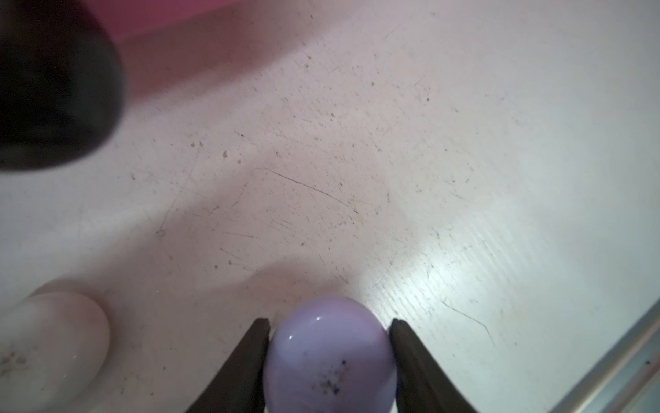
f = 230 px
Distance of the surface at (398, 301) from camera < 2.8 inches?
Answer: No.
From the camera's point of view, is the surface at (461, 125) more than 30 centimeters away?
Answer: No.
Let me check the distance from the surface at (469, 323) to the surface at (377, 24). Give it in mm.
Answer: 187 millimeters.
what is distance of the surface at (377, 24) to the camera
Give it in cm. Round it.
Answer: 16 centimeters.
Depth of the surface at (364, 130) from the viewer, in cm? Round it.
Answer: 15 centimeters.
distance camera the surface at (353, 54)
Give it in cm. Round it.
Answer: 15 centimeters.
